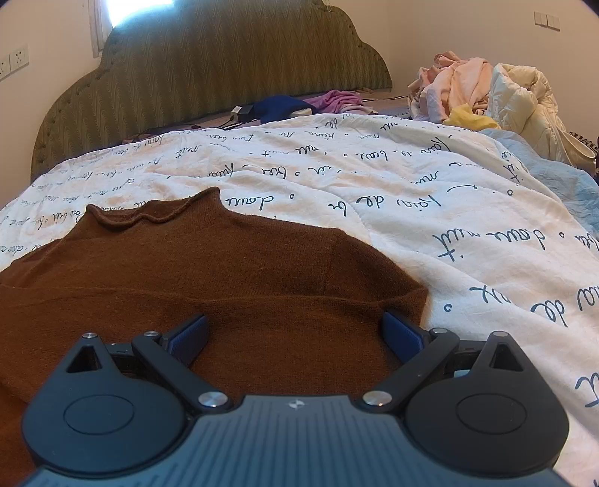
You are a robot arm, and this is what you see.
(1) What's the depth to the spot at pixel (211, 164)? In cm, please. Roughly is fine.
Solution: 32
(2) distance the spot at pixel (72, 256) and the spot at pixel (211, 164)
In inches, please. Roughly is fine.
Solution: 8
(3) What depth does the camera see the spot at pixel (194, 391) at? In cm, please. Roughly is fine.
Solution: 6
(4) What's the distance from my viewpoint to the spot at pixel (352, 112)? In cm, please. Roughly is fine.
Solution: 73
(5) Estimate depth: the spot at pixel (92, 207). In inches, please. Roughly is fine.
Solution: 9
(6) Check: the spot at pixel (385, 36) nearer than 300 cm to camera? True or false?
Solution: true
